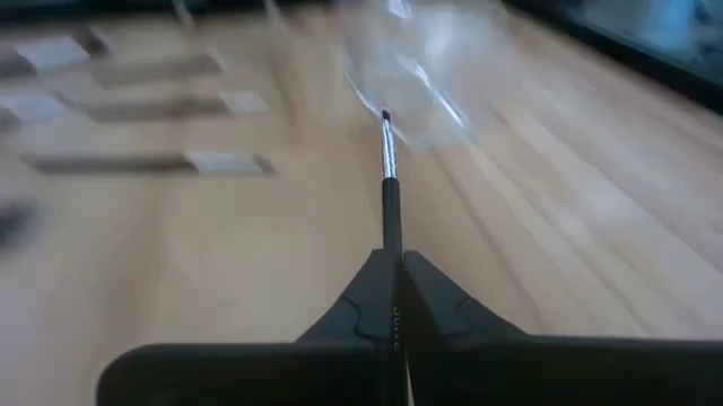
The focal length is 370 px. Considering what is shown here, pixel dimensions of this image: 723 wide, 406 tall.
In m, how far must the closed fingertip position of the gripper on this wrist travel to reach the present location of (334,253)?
0.07

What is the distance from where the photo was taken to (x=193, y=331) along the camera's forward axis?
5.87 inches

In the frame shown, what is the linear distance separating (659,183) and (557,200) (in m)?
0.07

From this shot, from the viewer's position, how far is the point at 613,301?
15.6 cm

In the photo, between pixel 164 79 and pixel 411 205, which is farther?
pixel 164 79

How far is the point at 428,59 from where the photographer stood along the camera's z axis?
1.161 ft

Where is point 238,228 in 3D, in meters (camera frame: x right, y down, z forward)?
(-0.063, 0.012, 0.192)

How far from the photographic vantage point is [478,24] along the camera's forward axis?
16.92 inches

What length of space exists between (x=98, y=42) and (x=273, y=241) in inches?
15.24

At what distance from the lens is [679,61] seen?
29.9 centimetres

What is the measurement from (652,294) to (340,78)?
267mm

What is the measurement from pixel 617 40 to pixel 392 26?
0.23 metres

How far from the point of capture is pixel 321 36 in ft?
1.33

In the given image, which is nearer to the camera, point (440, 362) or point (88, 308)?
point (440, 362)

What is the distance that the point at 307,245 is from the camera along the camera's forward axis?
0.599 ft

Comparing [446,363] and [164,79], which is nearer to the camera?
[446,363]

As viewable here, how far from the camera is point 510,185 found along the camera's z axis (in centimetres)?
21.4

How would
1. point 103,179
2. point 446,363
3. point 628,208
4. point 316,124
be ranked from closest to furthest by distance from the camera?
point 446,363 < point 628,208 < point 103,179 < point 316,124

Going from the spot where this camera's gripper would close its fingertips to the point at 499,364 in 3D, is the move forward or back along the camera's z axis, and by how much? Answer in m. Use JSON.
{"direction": "back", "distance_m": 0.064}

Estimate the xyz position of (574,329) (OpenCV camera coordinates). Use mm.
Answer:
(88, 51, 148)

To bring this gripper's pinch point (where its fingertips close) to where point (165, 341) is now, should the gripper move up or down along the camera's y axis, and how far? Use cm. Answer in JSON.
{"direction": "down", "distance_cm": 3.6}

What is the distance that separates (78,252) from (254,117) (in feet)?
0.47

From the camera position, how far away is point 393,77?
0.32m

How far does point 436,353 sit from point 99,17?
56.6 cm

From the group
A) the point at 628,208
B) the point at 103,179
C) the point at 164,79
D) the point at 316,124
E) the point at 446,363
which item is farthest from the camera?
the point at 164,79

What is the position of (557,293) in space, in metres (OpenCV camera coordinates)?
(0.088, 0.039, 0.160)

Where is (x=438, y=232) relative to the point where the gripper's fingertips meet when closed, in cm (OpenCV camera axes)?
(3.1, -0.4, 7.8)
